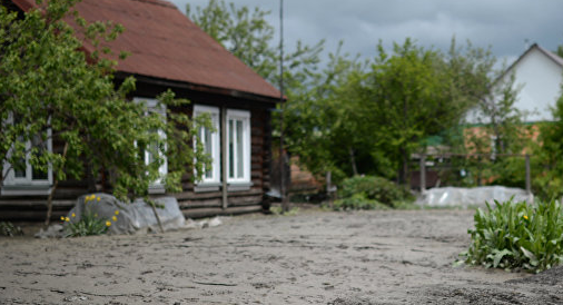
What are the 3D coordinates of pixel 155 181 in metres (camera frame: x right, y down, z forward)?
(-2.41, 0.58, 14.36)

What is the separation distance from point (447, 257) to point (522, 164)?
43.0 feet

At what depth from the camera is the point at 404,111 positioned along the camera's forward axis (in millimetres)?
23241

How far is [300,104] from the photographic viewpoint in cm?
2512

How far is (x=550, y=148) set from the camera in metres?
20.2

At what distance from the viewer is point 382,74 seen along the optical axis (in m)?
23.2

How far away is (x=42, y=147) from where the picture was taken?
12.5 meters

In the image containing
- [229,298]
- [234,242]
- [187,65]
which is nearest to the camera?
[229,298]

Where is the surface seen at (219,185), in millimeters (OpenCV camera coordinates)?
(-1453, 796, 17612)

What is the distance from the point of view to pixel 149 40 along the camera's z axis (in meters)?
17.4

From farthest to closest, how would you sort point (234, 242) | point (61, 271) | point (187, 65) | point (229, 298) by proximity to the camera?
1. point (187, 65)
2. point (234, 242)
3. point (61, 271)
4. point (229, 298)

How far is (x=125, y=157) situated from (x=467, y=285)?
7336mm

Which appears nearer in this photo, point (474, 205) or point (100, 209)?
point (100, 209)

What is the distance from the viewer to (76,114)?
487 inches

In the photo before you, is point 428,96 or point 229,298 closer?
point 229,298

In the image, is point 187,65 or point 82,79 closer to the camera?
point 82,79

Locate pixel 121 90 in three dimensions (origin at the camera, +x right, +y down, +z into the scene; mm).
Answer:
(-2766, -1067, 13214)

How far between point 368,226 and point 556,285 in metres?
8.08

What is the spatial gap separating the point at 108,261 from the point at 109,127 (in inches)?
127

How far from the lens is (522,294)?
6.89m

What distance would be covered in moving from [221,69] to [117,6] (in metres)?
2.86

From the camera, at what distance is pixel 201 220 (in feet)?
52.9

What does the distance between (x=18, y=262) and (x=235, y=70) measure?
10.6m
